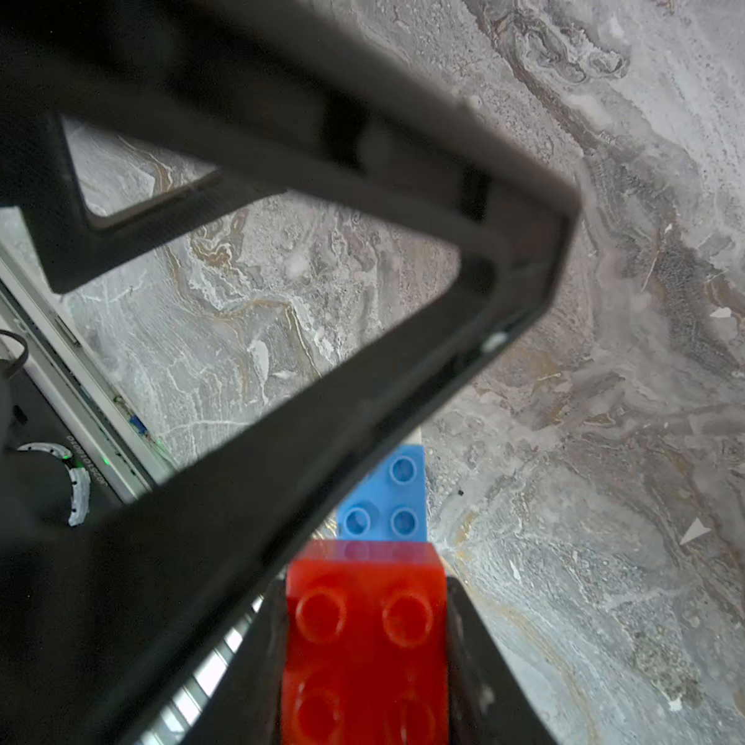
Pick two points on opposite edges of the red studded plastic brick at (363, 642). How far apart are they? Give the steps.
Physical size ≈ 2.9 cm
Opposite edges: (287, 642), (446, 642)
Apparent size = 446 - 287 = 159 px
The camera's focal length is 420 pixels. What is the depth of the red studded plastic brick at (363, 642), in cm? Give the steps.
Distance from the camera = focal length * physical size / apparent size = 420 * 2.9 / 159 = 7.7 cm
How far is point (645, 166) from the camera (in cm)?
29.5
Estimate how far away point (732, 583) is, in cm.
25.5
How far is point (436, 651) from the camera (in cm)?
7.5
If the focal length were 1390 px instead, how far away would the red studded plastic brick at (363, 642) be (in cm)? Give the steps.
Distance from the camera = focal length * physical size / apparent size = 1390 * 2.9 / 159 = 25.4 cm
